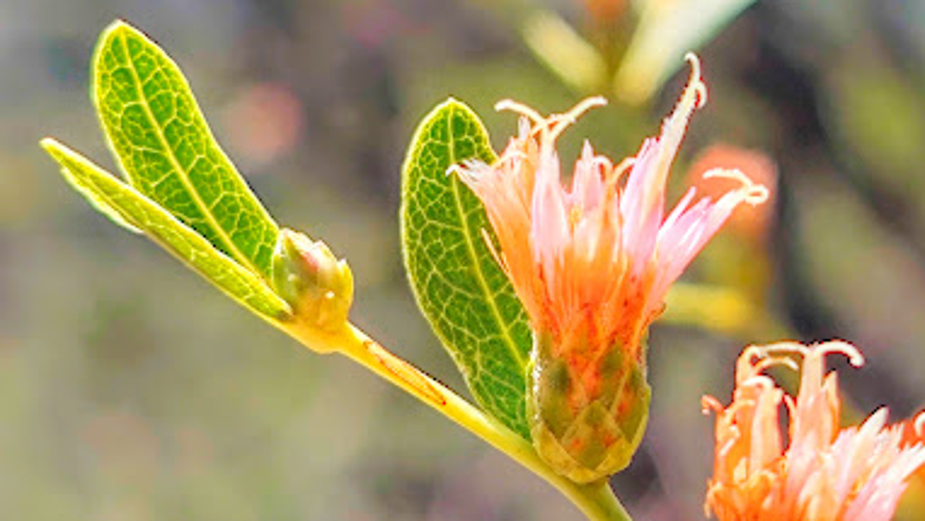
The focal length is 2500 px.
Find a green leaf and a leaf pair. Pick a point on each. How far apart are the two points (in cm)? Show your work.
Green leaf: pixel (463, 265), depth ~ 11.9 cm
Leaf pair: pixel (173, 173), depth ~ 11.3 cm
Gap across the image ~ 1.3 cm
Depth gap = 11.9 - 11.3 = 0.6 cm
Distance = sqrt(gap across the image**2 + depth gap**2) = sqrt(1.3**2 + 0.6**2) = 1.4 cm
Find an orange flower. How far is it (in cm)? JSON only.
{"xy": [596, 272], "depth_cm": 11.5}
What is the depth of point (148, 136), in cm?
11.3
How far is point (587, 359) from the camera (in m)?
0.113
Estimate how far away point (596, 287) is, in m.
0.115
